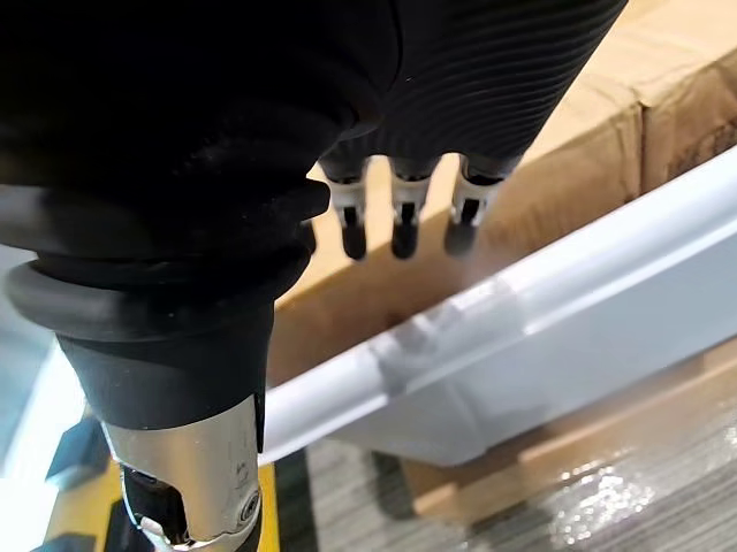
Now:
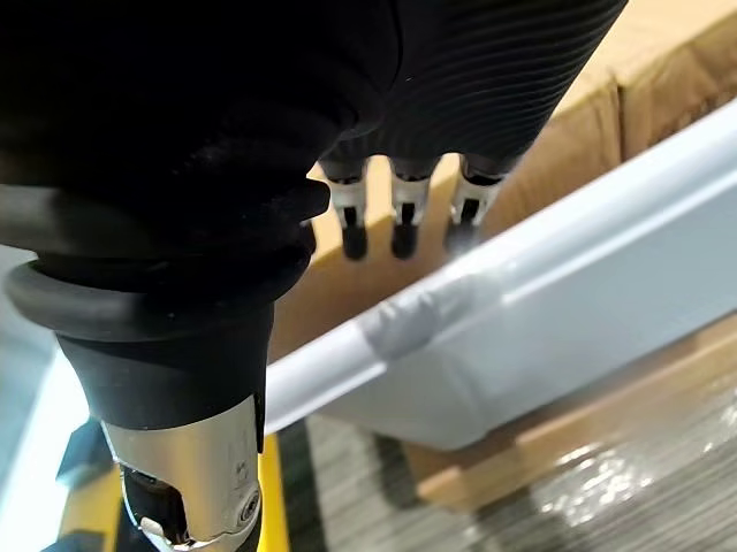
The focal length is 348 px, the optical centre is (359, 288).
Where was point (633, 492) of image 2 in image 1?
[632, 511]
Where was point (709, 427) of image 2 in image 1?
[713, 446]
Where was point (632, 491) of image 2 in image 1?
[631, 510]
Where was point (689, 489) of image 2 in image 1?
[688, 510]
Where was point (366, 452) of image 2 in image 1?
[362, 460]
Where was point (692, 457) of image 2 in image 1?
[694, 476]
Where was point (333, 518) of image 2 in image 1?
[327, 525]
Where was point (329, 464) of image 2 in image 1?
[324, 471]
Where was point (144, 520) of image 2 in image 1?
on the gripper
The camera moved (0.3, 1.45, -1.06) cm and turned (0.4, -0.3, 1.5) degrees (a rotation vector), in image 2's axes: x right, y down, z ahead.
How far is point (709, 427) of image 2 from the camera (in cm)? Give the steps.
Same point in image 1: (713, 446)
Lens distortion: too large to triangulate
Estimated depth ≈ 42.5 cm
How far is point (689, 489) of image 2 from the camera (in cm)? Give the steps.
Same point in image 1: (688, 510)
Lens distortion: too large to triangulate
Estimated depth ≈ 40.8 cm
